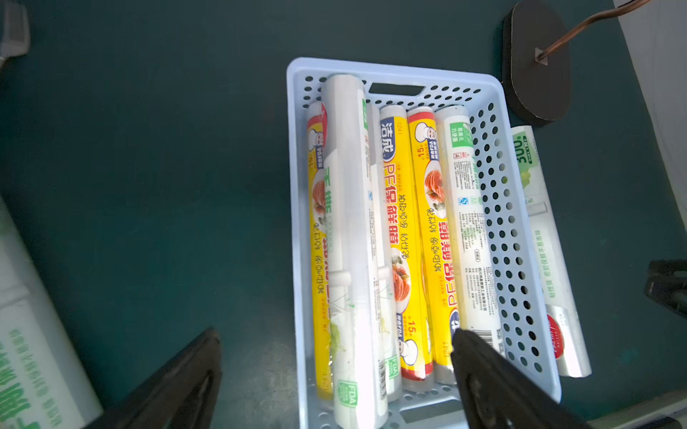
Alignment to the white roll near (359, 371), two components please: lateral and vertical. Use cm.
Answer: right 1.5 cm, down 11.1 cm
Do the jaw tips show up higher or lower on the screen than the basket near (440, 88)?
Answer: lower
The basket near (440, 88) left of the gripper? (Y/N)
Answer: N
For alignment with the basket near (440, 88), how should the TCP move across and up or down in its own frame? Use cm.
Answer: right 11.7 cm, up 8.0 cm
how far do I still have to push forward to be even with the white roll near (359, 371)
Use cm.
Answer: approximately 5.7 cm
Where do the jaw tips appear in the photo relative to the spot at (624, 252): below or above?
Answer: below
